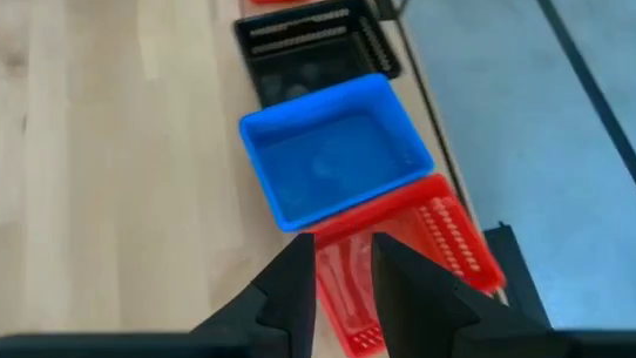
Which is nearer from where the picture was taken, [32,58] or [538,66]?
[32,58]

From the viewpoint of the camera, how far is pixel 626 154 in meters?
1.468

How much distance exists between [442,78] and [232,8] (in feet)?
3.629

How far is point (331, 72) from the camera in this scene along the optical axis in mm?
445

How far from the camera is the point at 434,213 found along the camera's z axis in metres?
0.367

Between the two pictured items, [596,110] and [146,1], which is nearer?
[146,1]

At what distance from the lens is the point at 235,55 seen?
496mm

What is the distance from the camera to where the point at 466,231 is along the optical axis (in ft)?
1.125

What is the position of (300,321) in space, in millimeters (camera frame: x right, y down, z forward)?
(-4, 29, 76)

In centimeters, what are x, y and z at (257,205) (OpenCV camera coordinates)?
(-7.0, 3.1, 42.7)

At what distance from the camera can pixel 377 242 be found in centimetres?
9.7

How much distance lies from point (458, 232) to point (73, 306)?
1.255 feet

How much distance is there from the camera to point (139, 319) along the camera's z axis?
0.364 meters

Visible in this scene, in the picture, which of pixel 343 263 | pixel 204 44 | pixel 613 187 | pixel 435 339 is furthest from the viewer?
pixel 613 187

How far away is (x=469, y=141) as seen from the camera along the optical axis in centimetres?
136.2

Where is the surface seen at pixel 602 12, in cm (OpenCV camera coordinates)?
(125.4, -73.4, 171.2)

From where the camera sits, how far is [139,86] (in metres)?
0.463

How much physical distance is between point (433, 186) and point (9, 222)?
0.437 meters

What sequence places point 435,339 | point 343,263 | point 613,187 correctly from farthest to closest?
point 613,187
point 343,263
point 435,339

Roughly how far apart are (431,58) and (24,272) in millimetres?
1446

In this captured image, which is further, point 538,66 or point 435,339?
point 538,66

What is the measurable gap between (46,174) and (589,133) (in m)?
1.706

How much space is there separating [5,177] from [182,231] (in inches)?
8.38
